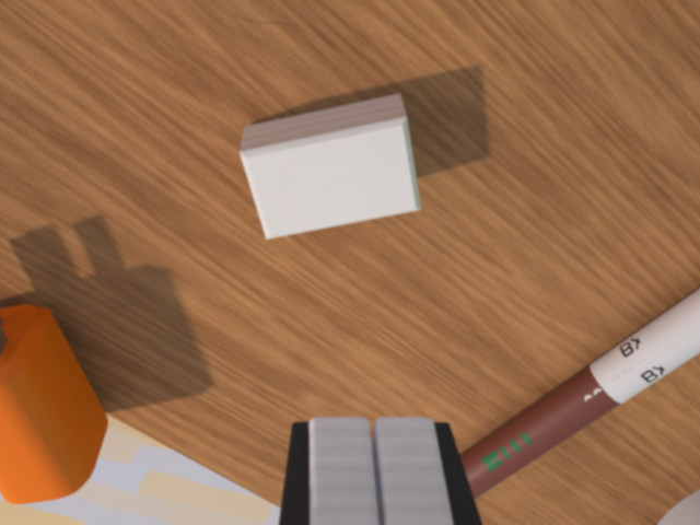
the plug at column 15, row 395 depth from viewpoint = 166 mm
depth to the block at column 331, row 166 = 153 mm
the marker at column 623, row 371 distance from viewpoint = 198 mm
the spot at pixel column 617, row 500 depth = 248 mm
distance camera to the spot at pixel column 684, row 47 = 159 mm
